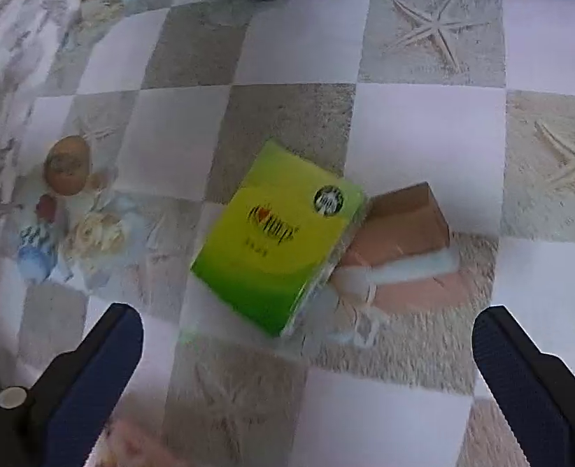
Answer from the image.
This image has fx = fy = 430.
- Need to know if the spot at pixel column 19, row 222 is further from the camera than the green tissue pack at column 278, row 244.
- Yes
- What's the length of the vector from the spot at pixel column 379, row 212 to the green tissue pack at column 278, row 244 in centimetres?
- 4.3 centimetres
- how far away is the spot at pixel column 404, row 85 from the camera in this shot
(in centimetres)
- That's 17.3 centimetres.
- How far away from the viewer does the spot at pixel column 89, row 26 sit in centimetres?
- Roughly 27.7 centimetres.
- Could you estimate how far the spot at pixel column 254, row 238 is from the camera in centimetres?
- Somewhere near 16.3 centimetres.
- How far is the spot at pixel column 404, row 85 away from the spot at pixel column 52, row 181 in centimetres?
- approx 22.7 centimetres
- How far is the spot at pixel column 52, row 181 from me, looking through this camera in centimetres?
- Estimated at 25.6 centimetres.
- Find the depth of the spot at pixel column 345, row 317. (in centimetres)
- Somewhere near 16.8 centimetres.
